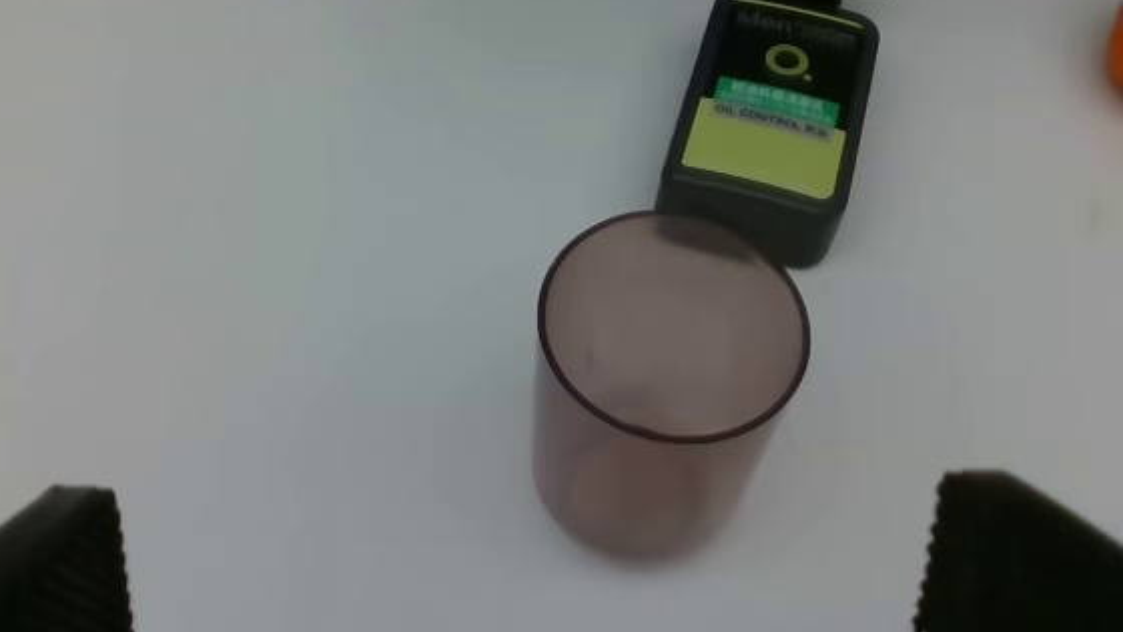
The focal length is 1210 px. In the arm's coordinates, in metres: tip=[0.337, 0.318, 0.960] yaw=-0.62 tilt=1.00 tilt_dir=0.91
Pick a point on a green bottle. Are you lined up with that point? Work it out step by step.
Green bottle: pixel (767, 113)
Spot straight below the gripper: below the image
Error right in the image ≈ 0.110 m
Error up in the image ≈ 0.233 m
Image right, in the arm's axes = (cos(yaw), sin(yaw)) = (cos(-0.62), sin(-0.62)) = (0.814, -0.581)
Image up, in the arm's axes = (-sin(yaw), cos(yaw)) = (0.581, 0.814)
Move = error right · image right + error up · image up = 0.110 · (0.814, -0.581) + 0.233 · (0.581, 0.814) = (0.225, 0.126) m
Target = tip + move = (0.337, 0.318) + (0.225, 0.126) = (0.562, 0.444) m
Length of the move = √(0.225² + 0.126²) = 0.258 m
Lined up (within 0.02 m)? 0.258 ≥ 0.02, so no
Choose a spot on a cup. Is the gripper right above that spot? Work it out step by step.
Cup: pixel (672, 396)
Spot straight below the gripper: below the image
Error right in the image ≈ 0.068 m
Error up in the image ≈ 0.126 m
Image right, in the arm's axes = (cos(yaw), sin(yaw)) = (cos(-0.62), sin(-0.62)) = (0.814, -0.581)
Image up, in the arm's axes = (-sin(yaw), cos(yaw)) = (0.581, 0.814)
Move = error right · image right + error up · image up = 0.068 · (0.814, -0.581) + 0.126 · (0.581, 0.814) = (0.129, 0.063) m
Target = tip + move = (0.337, 0.318) + (0.129, 0.063) = (0.466, 0.381) m
Length of the move = √(0.129² + 0.063²) = 0.144 m
Lined up (within 0.02 m)? 0.144 ≥ 0.02, so no
